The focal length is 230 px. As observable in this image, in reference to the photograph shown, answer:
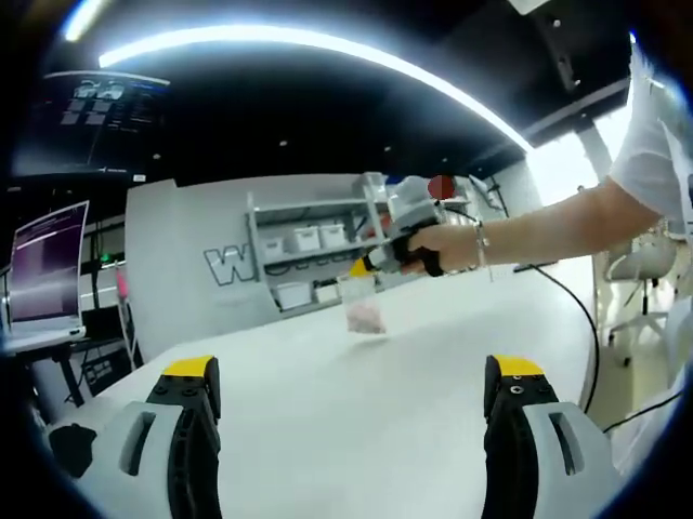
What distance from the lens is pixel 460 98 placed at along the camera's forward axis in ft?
6.62

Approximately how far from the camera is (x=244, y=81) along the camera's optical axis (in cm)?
148.8

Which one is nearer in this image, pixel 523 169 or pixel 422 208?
pixel 422 208

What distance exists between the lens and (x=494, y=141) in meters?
3.56

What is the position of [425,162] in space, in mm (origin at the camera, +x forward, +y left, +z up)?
(3949, -1414, 1865)

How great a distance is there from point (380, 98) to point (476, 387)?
115.80 inches

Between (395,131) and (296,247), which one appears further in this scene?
(395,131)

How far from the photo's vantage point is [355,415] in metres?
0.17

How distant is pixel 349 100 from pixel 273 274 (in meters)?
2.29

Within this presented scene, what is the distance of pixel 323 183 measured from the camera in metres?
3.42

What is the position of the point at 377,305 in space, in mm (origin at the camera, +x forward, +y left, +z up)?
(368, -43, -73)

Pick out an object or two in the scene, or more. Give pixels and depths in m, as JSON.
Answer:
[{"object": "single bag", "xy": [363, 307], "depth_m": 0.375}, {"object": "grey wall", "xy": [179, 270], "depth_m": 2.140}, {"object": "white table", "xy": [324, 422], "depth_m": 0.173}]

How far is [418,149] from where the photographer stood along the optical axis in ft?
11.43

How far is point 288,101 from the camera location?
1939 millimetres

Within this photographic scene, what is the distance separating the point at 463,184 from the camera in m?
4.58

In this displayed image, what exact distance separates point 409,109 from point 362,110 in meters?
0.69

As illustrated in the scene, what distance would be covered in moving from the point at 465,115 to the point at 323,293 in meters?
3.44

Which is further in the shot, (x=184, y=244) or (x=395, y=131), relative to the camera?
(x=395, y=131)
